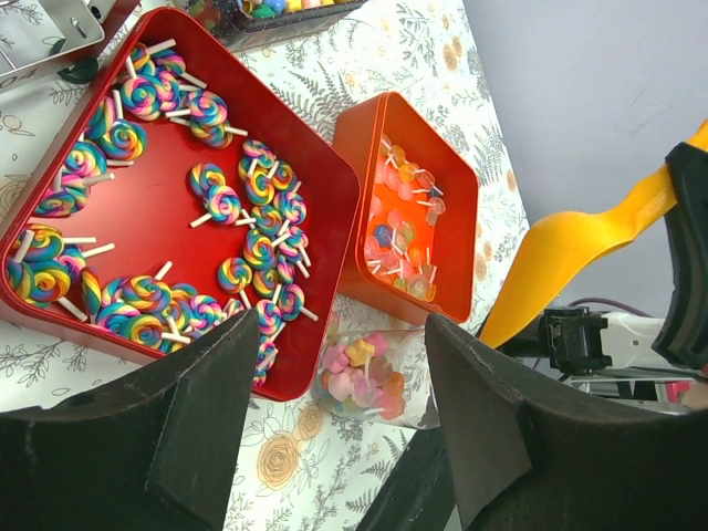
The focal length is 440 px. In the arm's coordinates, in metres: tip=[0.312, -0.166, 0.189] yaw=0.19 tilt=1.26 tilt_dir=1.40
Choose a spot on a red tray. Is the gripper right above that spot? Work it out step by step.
Red tray: at (144, 210)
Where the gripper would land: (155, 337)
Error right in the picture ≈ -0.005 m
Error up in the picture ≈ 0.079 m
Picture right, in the arm's axes = (cos(yaw), sin(yaw)) = (cos(0.19), sin(0.19)) = (0.982, 0.189)
Picture up, in the arm's axes = (-sin(yaw), cos(yaw)) = (-0.189, 0.982)
Move = error right × picture right + error up × picture up = -0.005 × (0.982, 0.189) + 0.079 × (-0.189, 0.982) = (-0.020, 0.077) m
Target = tip + move = (0.312, -0.166) + (-0.020, 0.077) = (0.292, -0.089) m
Length of the move = √((-0.020)² + 0.077²) = 0.080 m
Lined up (within 0.02 m)? 0.080 ≥ 0.02, so no
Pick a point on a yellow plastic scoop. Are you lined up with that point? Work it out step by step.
Yellow plastic scoop: at (566, 240)
Where the gripper would land: (155, 337)
Error right in the picture ≈ 0.160 m
Error up in the picture ≈ 0.058 m
Picture right, in the arm's axes = (cos(yaw), sin(yaw)) = (cos(0.19), sin(0.19)) = (0.982, 0.189)
Picture up, in the arm's axes = (-sin(yaw), cos(yaw)) = (-0.189, 0.982)
Move = error right × picture right + error up × picture up = 0.160 × (0.982, 0.189) + 0.058 × (-0.189, 0.982) = (0.146, 0.087) m
Target = tip + move = (0.312, -0.166) + (0.146, 0.087) = (0.458, -0.079) m
Length of the move = √(0.146² + 0.087²) = 0.170 m
Lined up (within 0.02 m)? 0.170 ≥ 0.02, so no
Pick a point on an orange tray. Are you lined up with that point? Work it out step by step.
Orange tray: at (438, 154)
Where the gripper would land: (155, 337)
Error right in the picture ≈ 0.288 m
Error up in the picture ≈ 0.217 m
Picture right, in the arm's axes = (cos(yaw), sin(yaw)) = (cos(0.19), sin(0.19)) = (0.982, 0.189)
Picture up, in the arm's axes = (-sin(yaw), cos(yaw)) = (-0.189, 0.982)
Move = error right × picture right + error up × picture up = 0.288 × (0.982, 0.189) + 0.217 × (-0.189, 0.982) = (0.242, 0.268) m
Target = tip + move = (0.312, -0.166) + (0.242, 0.268) = (0.554, 0.102) m
Length of the move = √(0.242² + 0.268²) = 0.361 m
Lined up (within 0.02 m)? 0.361 ≥ 0.02, so no
